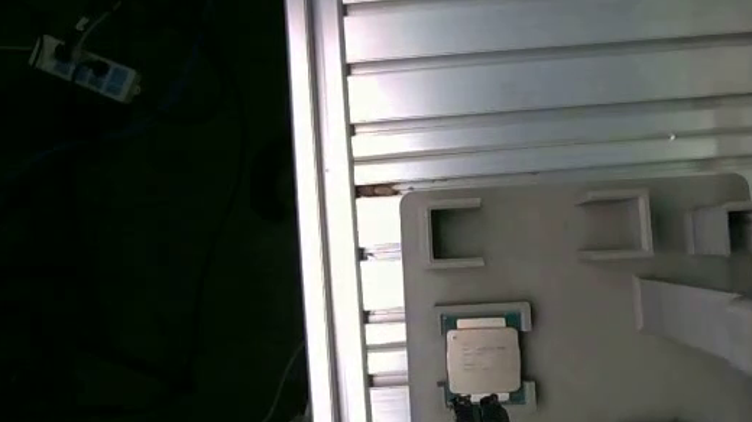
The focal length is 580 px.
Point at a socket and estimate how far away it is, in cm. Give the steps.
Position in the image: (116, 81)
Edges: (33, 48), (139, 91)
Size in pixels = √((139 - 33)² + (91 - 48)²) = 114 px
True size ≈ 24.6 cm
Distance = focal length × true size / size in pixels = 580 × 24.6 / 114 = 125.2 cm
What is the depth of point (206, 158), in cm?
118.8
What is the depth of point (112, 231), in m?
1.190
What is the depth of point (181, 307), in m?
1.183
